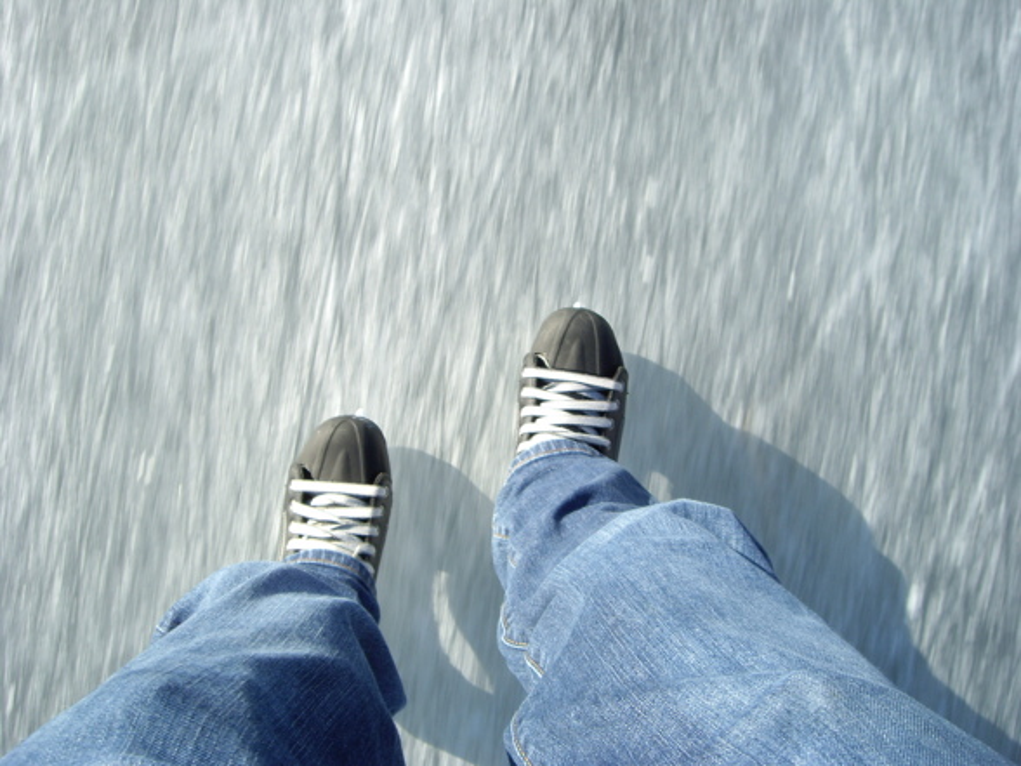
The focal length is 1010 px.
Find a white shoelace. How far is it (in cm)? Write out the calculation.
Pixel: (335, 518)
Edges: (292, 513), (377, 518)
Span in the image = √((377 - 292)² + (518 - 513)²) = 85 px
Actual span ≈ 7.5 cm
Distance = focal length × actual span / span in the image = 1010 × 7.5 / 85 = 89.1 cm
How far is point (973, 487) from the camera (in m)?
0.91
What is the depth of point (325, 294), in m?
0.95
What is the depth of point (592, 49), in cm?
95.2
